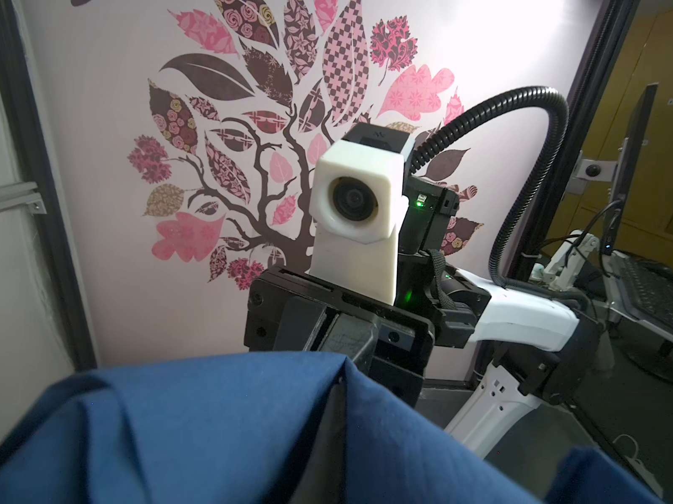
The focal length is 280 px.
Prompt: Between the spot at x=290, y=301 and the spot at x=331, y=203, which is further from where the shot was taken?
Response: The spot at x=290, y=301.

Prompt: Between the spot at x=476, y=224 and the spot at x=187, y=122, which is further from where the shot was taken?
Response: The spot at x=476, y=224.

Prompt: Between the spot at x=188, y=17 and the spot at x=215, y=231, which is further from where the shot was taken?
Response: The spot at x=215, y=231.

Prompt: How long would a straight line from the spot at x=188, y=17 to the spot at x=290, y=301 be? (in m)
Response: 0.562 m.

